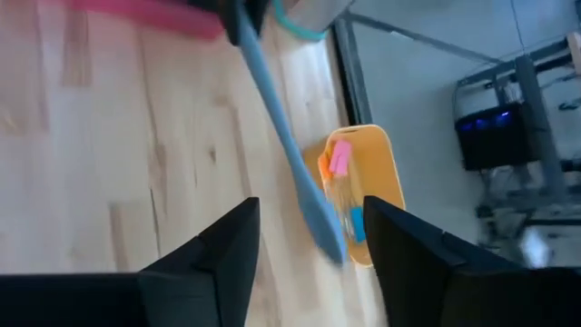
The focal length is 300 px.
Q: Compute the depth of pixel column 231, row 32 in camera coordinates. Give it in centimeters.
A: 23 cm
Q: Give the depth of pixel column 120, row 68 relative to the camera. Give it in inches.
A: 14 in
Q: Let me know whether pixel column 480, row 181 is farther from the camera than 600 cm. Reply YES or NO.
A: NO
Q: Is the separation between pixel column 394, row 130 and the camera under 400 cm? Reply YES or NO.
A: YES
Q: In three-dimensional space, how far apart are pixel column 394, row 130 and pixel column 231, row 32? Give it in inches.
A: 81 in
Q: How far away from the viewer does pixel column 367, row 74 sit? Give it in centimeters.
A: 206 cm
